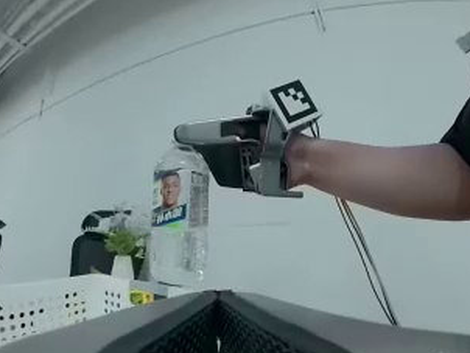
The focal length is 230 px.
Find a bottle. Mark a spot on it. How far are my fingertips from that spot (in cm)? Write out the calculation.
Where the fingertips would meet: at (231, 283), depth ≈ 11.0 cm
Bottle: at (181, 220), depth ≈ 27.0 cm
Forward = object depth - fingertip depth = 27.0 - 11.0 = 16.0 cm
Right of the fingertips ≈ -4.8 cm
Down from the fingertips ≈ -0.2 cm
Straight-line distance = √(forward² + right² + down²) = √(16.0² + (-4.8)² + (-0.2)²) = 16.7 cm
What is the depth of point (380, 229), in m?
0.833
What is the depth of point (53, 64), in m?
2.161
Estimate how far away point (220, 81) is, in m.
1.248
